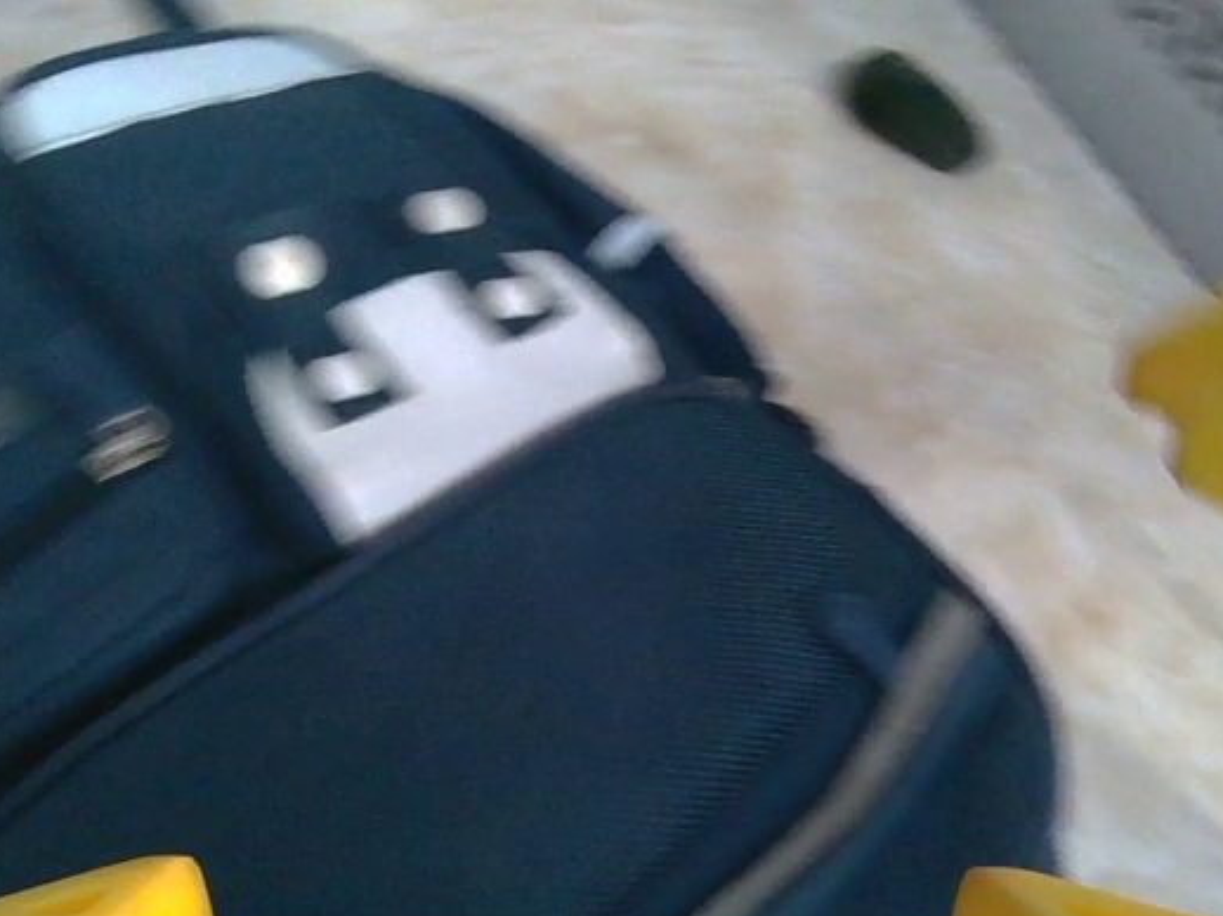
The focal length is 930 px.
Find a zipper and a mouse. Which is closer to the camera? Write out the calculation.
Zipper: pixel (126, 445), depth ~ 21.6 cm
Mouse: pixel (886, 90), depth ~ 52.8 cm
Depths: 21.6 < 52.8
Answer: zipper
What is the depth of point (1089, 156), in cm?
61.8
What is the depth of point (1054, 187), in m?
0.585
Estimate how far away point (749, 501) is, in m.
0.251
